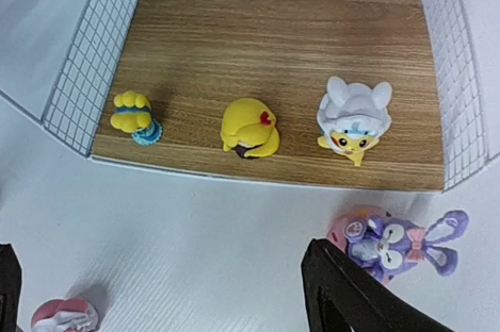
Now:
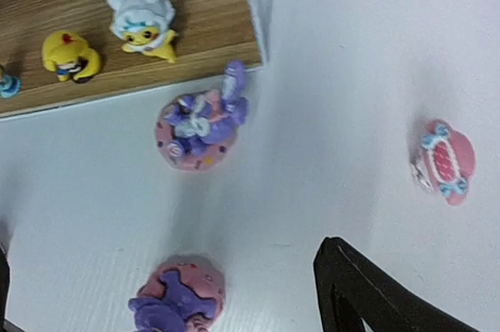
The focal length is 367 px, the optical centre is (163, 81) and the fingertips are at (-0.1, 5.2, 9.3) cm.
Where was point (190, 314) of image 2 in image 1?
out of view
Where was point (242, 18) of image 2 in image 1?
[433, 134]
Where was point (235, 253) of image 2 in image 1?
out of view
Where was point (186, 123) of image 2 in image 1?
[369, 247]
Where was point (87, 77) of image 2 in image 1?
[259, 156]
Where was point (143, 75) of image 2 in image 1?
[322, 170]
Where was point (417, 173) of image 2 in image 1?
out of view
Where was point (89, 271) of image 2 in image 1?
out of view
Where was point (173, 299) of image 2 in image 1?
out of view
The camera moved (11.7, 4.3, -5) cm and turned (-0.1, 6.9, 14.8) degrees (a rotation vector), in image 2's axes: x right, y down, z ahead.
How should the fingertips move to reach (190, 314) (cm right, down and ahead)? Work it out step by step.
Same point in image 1: out of view, so can't triangulate
Depth ≈ 21.1 cm
Right of the camera ≈ 1.8 cm
Down from the camera ≈ 15.6 cm
Offset = (right, down, depth) - fingertips = (1.8, 15.6, 21.1) - (-0.1, 5.2, 9.3) = (1.9, 10.4, 11.8) cm
Between the fingers? no
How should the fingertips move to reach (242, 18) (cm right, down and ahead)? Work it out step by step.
Same point in image 1: (433, 134)
Lens distortion: too large to triangulate
Depth ≈ 30.3 cm
Right of the camera ≈ 6.7 cm
Down from the camera ≈ -5.4 cm
Offset = (right, down, depth) - fingertips = (6.7, -5.4, 30.3) - (-0.1, 5.2, 9.3) = (6.8, -10.6, 21.0) cm
Between the fingers? no
